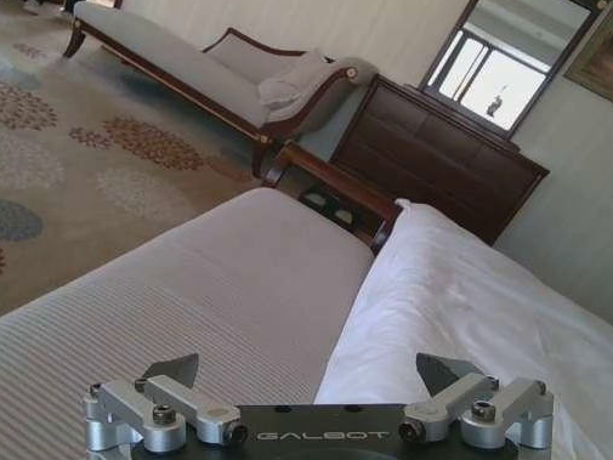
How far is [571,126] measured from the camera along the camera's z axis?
3172 mm

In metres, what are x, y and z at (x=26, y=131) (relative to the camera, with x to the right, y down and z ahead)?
(-1.238, -0.435, 2.060)

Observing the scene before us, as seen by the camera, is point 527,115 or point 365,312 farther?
point 527,115

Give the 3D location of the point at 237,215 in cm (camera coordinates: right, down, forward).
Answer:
(-18.9, -3.9, 129.4)

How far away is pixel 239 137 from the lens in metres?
3.552

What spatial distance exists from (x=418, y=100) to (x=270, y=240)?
6.587 feet

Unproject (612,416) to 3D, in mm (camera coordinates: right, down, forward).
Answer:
(563, 345, 886)

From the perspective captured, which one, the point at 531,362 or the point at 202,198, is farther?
the point at 202,198

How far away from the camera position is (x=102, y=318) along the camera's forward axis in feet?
2.357

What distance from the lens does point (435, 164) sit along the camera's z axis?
2989 mm

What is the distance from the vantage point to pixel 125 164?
2275 mm

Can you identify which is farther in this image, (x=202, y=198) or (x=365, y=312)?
(x=202, y=198)

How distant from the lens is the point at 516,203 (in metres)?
2.918

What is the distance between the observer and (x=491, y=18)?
310.3cm

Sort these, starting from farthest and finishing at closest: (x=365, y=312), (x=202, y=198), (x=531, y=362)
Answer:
1. (x=202, y=198)
2. (x=365, y=312)
3. (x=531, y=362)

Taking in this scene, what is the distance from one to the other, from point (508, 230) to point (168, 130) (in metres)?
2.403

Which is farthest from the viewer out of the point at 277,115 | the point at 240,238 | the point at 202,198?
the point at 277,115

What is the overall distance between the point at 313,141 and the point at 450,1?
1255mm

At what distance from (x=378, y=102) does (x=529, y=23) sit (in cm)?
105.5

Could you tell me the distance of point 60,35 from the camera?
11.722 ft

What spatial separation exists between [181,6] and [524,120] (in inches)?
103.09

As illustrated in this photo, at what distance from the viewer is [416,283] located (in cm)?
103.4

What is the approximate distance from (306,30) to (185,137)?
1225 mm
